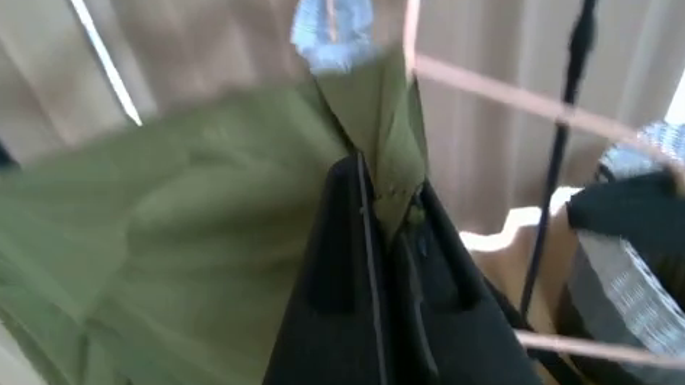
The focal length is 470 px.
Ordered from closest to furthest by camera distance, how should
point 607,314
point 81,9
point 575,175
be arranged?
point 81,9 → point 607,314 → point 575,175

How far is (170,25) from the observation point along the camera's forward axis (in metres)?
0.610

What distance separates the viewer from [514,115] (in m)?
1.004

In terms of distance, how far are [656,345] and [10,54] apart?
3.250 ft

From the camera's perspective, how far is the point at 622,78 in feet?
3.416

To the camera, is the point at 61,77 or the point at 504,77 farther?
the point at 504,77

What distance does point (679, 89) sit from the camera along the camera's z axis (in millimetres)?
1123

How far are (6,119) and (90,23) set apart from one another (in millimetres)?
180

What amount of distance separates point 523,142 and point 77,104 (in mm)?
884

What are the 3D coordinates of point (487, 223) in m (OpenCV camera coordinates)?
(0.375, 0.080, 1.217)

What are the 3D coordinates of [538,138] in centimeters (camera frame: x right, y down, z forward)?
(44.5, -12.4, 106.6)

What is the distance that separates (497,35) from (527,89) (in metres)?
0.167

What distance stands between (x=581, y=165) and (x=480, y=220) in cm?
28.9

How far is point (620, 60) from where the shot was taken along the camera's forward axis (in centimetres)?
100.6

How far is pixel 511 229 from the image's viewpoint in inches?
49.38

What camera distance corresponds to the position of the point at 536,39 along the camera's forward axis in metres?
0.898

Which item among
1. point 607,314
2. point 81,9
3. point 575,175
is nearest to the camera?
point 81,9

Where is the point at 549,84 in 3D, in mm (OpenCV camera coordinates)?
(435, -227, 981)

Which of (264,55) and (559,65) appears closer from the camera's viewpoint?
(264,55)

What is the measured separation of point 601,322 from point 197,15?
33.74 inches

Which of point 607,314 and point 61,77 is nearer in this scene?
point 61,77

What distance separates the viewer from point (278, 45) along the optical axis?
2.281 feet

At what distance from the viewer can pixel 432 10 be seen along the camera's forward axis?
2.554 ft
